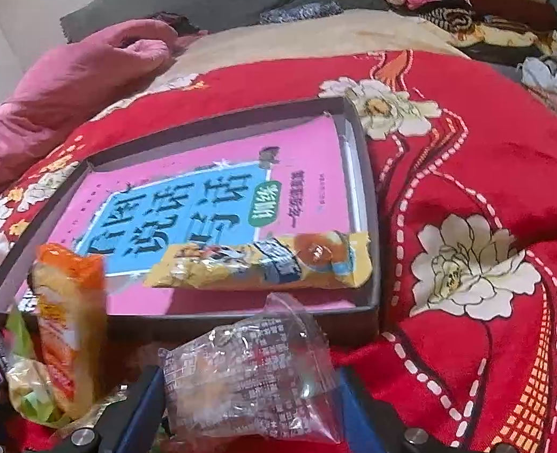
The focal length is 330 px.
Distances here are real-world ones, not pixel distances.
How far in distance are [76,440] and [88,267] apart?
7.0 centimetres

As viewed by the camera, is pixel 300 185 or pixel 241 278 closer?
pixel 241 278

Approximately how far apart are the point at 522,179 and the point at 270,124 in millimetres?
221

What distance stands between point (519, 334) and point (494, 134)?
0.174 metres

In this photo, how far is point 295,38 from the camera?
870 mm

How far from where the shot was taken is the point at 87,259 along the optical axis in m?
0.115

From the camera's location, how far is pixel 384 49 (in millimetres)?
598

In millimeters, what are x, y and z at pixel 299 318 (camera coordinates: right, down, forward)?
(8, 33, 115)

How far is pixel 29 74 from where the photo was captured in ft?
2.046

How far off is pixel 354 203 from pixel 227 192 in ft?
0.326

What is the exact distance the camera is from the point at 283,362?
105mm

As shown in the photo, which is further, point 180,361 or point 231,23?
point 231,23

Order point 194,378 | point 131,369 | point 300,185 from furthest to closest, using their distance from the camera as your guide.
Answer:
point 300,185 > point 131,369 > point 194,378

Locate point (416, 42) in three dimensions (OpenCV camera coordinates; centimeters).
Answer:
(32.5, -44.3, 63.5)

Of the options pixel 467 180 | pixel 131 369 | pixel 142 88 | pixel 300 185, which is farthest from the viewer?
pixel 142 88

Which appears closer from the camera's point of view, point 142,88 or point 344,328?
point 344,328

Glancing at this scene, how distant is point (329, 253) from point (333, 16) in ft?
5.321

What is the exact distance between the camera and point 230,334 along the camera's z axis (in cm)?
11.2

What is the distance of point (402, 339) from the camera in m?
0.123

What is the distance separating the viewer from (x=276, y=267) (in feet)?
0.481

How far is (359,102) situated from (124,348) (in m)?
0.310

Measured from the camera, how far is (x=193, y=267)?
0.519ft

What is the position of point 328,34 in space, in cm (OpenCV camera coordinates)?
(15.5, -57.5, 84.8)
